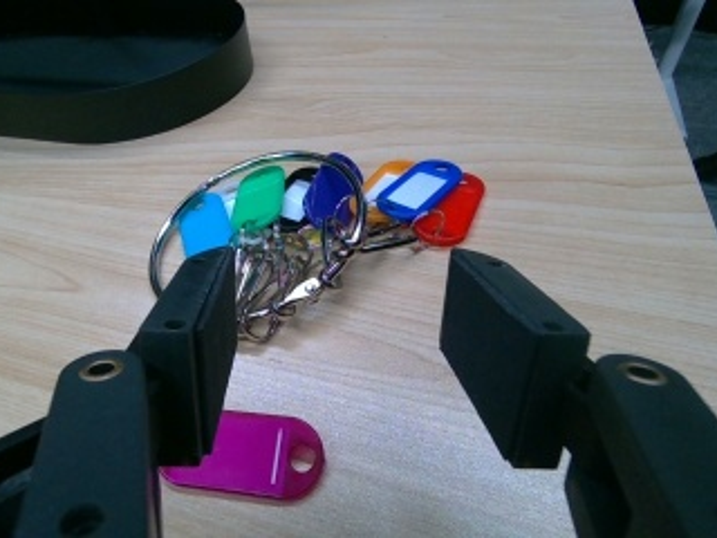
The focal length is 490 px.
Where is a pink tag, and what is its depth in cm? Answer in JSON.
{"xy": [265, 462], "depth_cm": 13.0}
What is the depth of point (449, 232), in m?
0.186
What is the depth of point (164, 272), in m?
0.193
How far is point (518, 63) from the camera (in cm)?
28.4
